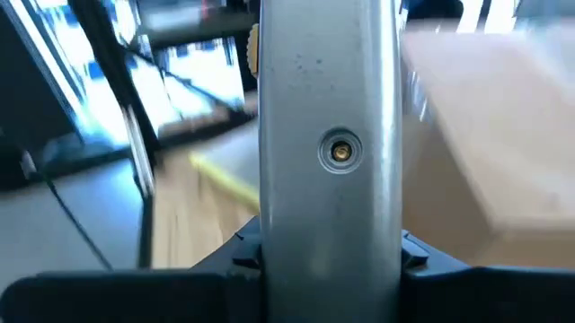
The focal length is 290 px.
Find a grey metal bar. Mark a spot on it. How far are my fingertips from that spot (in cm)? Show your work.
Where the fingertips would meet: pixel (314, 211), depth ≈ 10.9 cm
Grey metal bar: pixel (328, 135), depth ≈ 6.0 cm
Forward = object depth − fingertip depth = 6.0 − 10.9 = -4.9 cm
Right of the fingertips ≈ -0.2 cm
Down from the fingertips ≈ -2.4 cm
Total distance = √(forward² + right² + down²) = √((-4.9)² + (-0.2)² + (-2.4)²) = 5.5 cm
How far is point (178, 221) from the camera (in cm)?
44.5
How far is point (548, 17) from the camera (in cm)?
152.1
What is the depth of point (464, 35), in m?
0.34
